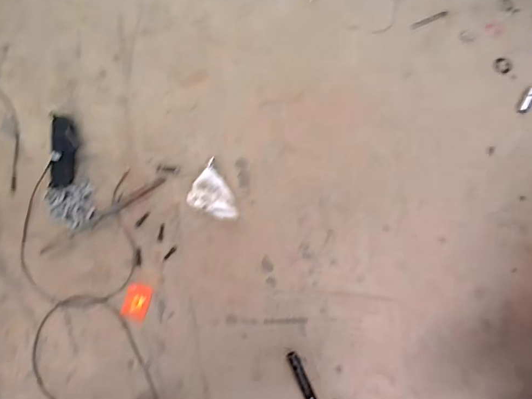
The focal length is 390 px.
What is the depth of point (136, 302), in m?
0.83
